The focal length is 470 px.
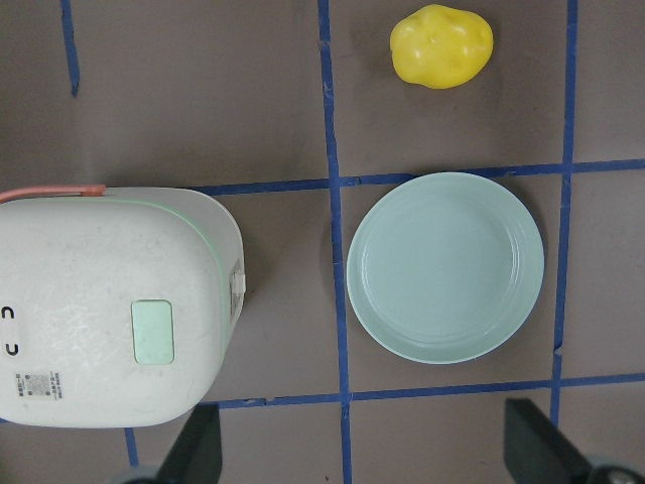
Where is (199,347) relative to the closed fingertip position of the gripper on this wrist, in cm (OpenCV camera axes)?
(-9.9, 1.4, 15.9)

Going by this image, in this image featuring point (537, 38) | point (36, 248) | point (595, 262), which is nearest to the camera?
point (36, 248)

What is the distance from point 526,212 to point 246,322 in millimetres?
312

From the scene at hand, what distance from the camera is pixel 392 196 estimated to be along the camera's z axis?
18.06 inches

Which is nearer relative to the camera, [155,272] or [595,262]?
[155,272]

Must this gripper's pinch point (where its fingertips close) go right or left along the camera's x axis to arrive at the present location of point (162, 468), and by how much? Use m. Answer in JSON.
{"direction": "left", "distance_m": 0.051}

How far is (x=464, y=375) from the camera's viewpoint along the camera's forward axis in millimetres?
522

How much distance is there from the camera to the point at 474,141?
468mm

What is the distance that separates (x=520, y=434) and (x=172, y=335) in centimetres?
23.8

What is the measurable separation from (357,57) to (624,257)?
351mm

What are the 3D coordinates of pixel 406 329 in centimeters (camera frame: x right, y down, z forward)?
(8.3, 9.6, 49.6)

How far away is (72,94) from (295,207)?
24.3 centimetres

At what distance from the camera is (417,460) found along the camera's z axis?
1.781 feet

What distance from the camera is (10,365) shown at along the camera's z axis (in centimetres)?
31.0

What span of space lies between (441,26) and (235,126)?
0.696 ft

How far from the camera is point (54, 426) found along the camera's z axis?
0.329m

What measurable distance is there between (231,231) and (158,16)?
217mm

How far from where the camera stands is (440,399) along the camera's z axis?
0.527 m

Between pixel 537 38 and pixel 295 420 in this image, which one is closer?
pixel 537 38

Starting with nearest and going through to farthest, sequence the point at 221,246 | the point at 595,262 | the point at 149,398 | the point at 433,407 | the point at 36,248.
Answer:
the point at 36,248, the point at 149,398, the point at 221,246, the point at 595,262, the point at 433,407

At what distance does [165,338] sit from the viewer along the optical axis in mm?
311

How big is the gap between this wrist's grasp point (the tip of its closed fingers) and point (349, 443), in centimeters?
41.6

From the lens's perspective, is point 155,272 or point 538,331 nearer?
point 155,272

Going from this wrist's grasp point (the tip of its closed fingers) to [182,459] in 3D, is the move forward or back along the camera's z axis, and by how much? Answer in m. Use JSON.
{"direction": "back", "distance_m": 0.046}

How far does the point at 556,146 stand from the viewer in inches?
18.54

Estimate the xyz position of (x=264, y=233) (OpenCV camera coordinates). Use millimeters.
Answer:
(-67, -6, 484)

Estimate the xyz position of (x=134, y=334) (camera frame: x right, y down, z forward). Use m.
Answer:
(-0.128, 0.063, 0.308)
